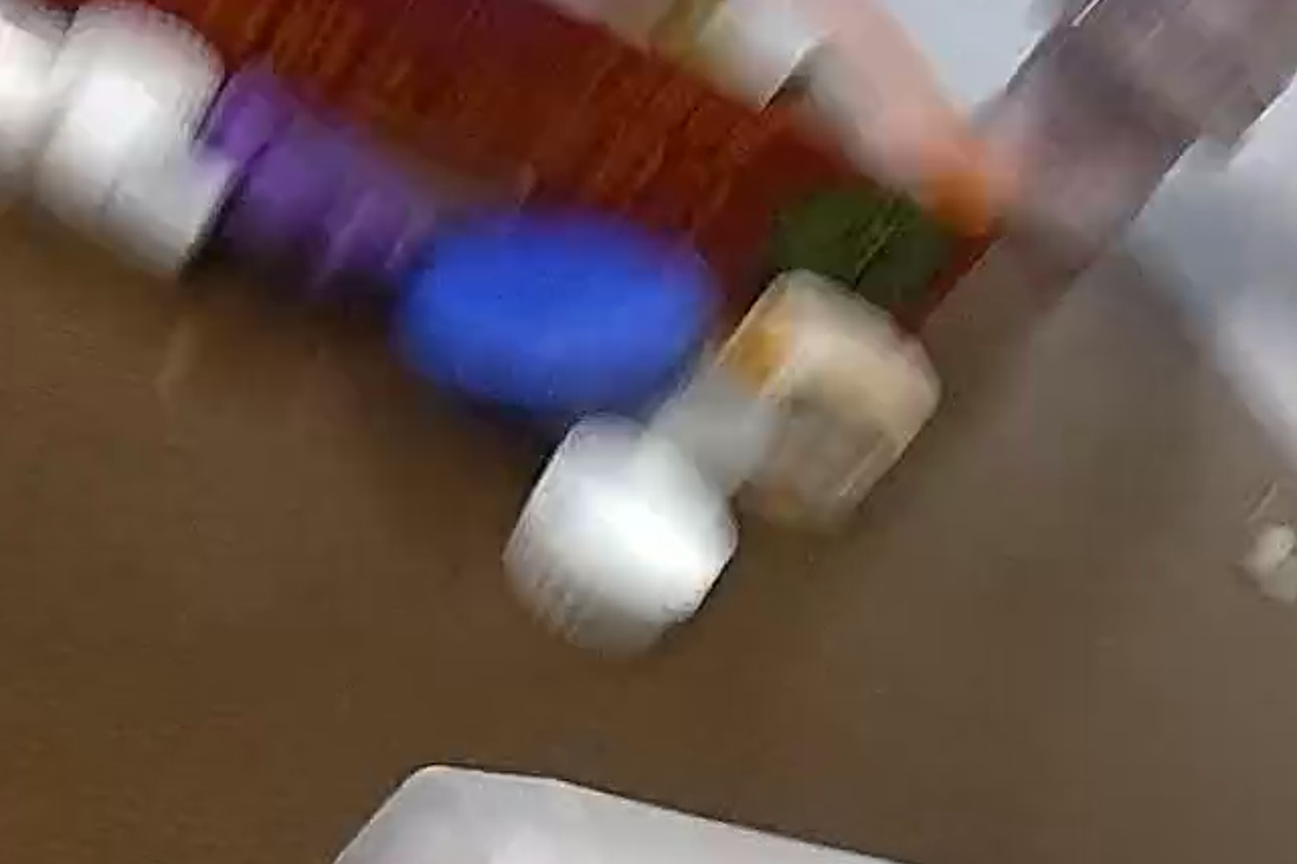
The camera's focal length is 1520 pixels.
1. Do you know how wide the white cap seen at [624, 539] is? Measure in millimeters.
Close to 40 mm.
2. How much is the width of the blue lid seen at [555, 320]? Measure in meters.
roughly 0.063 m
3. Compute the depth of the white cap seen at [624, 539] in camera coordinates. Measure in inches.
11.6 in or so.
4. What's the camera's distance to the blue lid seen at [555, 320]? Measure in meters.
Estimated at 0.312 m.
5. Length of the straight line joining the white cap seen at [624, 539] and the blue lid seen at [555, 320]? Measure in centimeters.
Best guess: 5.2 cm.
